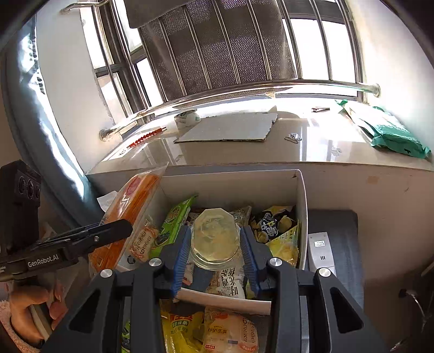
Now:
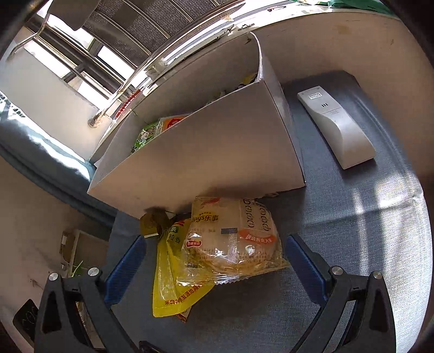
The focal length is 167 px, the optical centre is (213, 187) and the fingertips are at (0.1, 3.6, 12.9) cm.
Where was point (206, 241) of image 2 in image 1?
[218, 346]
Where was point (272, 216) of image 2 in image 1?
[257, 332]
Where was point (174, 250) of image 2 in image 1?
[186, 339]
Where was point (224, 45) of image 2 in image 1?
[275, 171]
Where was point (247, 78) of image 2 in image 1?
[276, 208]
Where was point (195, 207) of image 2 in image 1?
[209, 317]
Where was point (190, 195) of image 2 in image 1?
[202, 303]
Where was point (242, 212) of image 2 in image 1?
[241, 329]
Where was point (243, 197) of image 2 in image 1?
[243, 317]
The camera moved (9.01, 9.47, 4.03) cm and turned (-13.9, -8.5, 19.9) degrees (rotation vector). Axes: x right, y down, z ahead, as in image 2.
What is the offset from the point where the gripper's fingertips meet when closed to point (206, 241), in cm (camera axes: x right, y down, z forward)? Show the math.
Match in image 1: (218, 346)
Lens distortion: too large to triangulate
Estimated depth ≈ 12.3 cm
Right of the camera = (x - centre x) × depth / focal length = (206 - 213) × 12.3 / 167 = -0.5 cm
Down from the camera = (y - centre y) × depth / focal length = (241 - 187) × 12.3 / 167 = 4.0 cm
From the fingertips = (right, down, depth) - fingertips = (-0.5, 4.0, 12.3) - (0.1, 3.6, 12.9) = (-0.6, 0.4, -0.6) cm
Between the fingers? yes
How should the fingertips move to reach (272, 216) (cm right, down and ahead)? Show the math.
Match in image 1: (257, 332)
Lens distortion: too large to triangulate
Estimated depth ≈ 16.0 cm
Right of the camera ≈ 5.9 cm
Down from the camera ≈ 2.9 cm
From the fingertips = (right, down, depth) - fingertips = (5.9, 2.9, 16.0) - (0.1, 3.6, 12.9) = (5.8, -0.7, 3.1) cm
Between the fingers? no
